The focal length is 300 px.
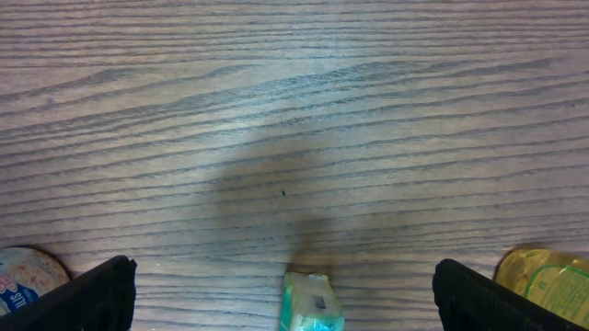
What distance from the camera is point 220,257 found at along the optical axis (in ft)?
0.62

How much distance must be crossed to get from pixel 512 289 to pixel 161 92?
24.3cm

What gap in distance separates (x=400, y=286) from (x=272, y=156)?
117mm

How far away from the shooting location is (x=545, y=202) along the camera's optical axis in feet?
0.62

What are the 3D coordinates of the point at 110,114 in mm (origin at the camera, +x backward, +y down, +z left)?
(-182, -31, 111)

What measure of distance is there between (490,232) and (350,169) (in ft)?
0.32

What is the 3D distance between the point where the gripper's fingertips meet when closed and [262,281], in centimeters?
10.5

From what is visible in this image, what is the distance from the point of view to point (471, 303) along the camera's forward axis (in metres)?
0.08

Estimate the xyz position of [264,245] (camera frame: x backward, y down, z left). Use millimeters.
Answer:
(-189, 51, 17)

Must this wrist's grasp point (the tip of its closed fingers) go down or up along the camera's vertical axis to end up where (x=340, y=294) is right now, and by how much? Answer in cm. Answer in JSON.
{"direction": "down", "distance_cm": 4.9}

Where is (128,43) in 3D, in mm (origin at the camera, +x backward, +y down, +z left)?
(-180, -73, 99)

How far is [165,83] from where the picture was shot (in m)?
0.18

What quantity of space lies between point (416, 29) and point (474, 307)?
16.0 cm

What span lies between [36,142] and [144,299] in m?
0.12

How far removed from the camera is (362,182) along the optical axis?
186 mm

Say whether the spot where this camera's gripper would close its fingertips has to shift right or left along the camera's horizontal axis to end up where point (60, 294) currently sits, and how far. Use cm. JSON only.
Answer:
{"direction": "left", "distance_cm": 5.2}

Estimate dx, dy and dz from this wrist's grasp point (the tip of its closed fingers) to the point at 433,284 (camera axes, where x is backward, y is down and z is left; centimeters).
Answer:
(-0.3, 0.5, -4.7)

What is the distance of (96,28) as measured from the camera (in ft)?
0.59

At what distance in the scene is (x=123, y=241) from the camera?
0.616ft

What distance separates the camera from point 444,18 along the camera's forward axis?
7.09 inches

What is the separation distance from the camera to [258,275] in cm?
19.0

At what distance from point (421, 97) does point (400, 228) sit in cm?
8.3
